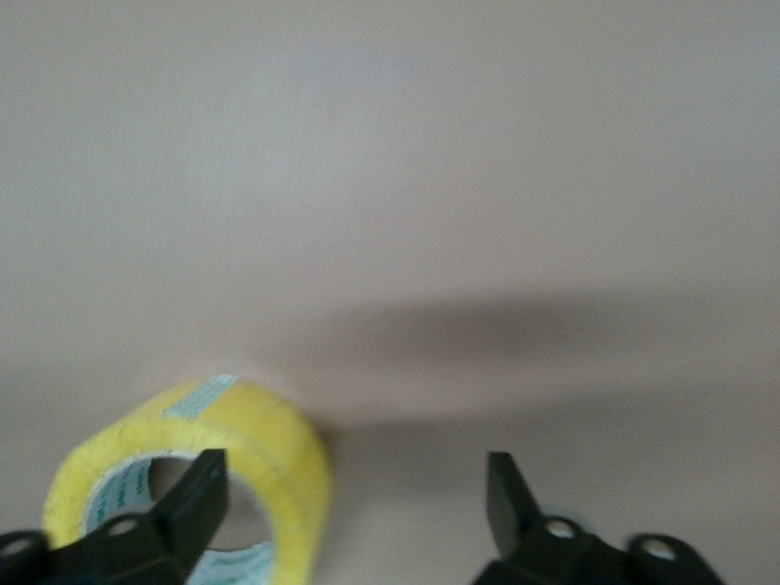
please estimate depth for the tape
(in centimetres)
19cm

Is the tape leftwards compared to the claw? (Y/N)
Y

